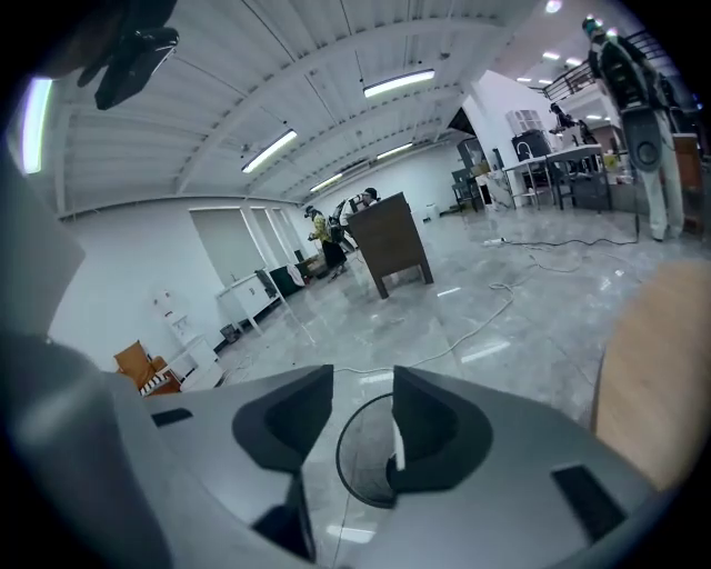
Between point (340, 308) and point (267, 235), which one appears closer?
point (340, 308)

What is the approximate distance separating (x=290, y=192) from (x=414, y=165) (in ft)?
12.989

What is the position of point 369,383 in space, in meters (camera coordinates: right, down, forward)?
(0.041, 0.444, 0.687)

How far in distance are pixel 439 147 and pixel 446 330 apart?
19.396ft

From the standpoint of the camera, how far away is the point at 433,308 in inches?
39.06

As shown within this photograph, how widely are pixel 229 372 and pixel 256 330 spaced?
940 millimetres

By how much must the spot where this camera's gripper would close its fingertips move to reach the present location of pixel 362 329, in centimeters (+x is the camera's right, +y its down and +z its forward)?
(2.4, 25.5, 102.5)

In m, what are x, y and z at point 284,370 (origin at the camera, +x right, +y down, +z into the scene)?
(-0.519, 0.592, 1.028)

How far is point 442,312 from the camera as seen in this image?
0.914 metres

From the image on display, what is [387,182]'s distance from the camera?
4.749 metres

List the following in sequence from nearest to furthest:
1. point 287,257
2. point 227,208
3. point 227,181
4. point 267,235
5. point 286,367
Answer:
point 286,367 → point 227,181 → point 227,208 → point 267,235 → point 287,257

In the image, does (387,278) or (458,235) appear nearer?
(387,278)

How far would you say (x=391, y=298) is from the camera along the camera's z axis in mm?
1367

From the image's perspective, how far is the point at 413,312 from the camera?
104.6 centimetres

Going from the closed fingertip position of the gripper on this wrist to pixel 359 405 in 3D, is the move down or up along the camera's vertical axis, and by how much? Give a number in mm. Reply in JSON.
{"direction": "down", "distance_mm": 439}

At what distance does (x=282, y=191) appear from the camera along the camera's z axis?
4539 millimetres

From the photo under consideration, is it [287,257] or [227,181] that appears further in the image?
[287,257]

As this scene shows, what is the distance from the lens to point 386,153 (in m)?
4.270

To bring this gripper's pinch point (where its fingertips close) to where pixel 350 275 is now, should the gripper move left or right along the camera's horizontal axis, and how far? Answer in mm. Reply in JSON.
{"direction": "left", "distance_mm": 154}

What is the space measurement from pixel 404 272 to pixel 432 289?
0.609 meters

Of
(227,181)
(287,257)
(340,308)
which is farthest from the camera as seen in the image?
(287,257)

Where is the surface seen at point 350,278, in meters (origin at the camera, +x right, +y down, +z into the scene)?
(-0.150, -0.100, 2.586)

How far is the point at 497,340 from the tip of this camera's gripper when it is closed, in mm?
763

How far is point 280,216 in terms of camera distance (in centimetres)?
487.9

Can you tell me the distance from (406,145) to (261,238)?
4890 mm

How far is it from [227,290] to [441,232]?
3773 mm

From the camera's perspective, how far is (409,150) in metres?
4.276
